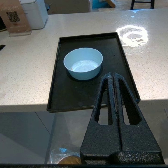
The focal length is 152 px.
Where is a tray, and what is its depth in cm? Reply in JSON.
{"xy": [61, 97], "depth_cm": 42.7}
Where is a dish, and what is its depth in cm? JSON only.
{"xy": [83, 63], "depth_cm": 52.0}
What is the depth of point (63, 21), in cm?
77.7
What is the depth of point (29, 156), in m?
0.824
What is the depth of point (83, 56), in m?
0.515
